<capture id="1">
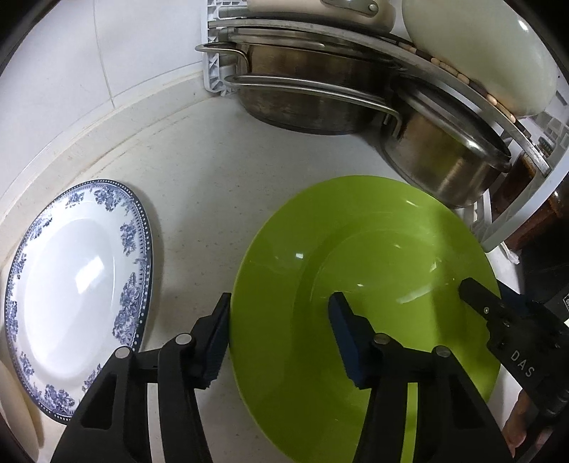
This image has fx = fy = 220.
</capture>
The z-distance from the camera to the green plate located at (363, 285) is 131 millimetres.
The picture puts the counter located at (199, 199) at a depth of 163 millimetres.
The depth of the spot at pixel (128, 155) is 191 millimetres.
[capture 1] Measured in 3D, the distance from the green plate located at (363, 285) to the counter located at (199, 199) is 135 millimetres.
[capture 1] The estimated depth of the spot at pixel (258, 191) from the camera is 171 millimetres.
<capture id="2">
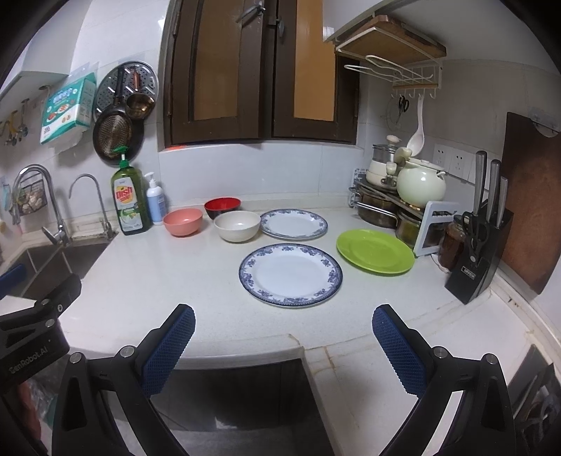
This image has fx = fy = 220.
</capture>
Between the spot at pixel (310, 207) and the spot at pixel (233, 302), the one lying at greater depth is the spot at pixel (310, 207).
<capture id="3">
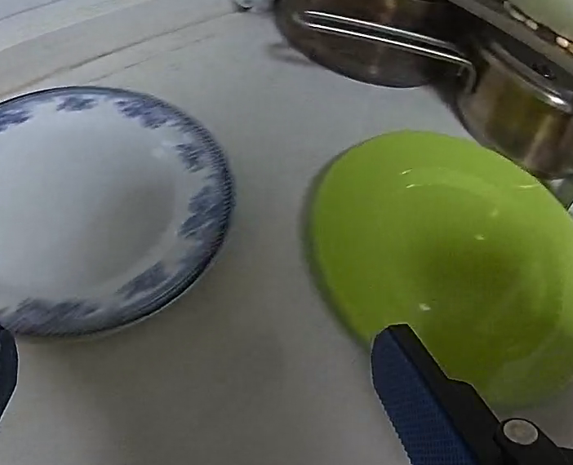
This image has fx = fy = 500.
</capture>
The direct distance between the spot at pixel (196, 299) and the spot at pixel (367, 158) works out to 162 millimetres.
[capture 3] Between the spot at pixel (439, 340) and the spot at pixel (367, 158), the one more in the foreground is the spot at pixel (439, 340).
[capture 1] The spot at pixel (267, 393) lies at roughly 82 millimetres from the camera.
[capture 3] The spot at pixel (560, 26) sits 299 millimetres from the camera.
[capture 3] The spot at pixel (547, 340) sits 289 millimetres from the camera.
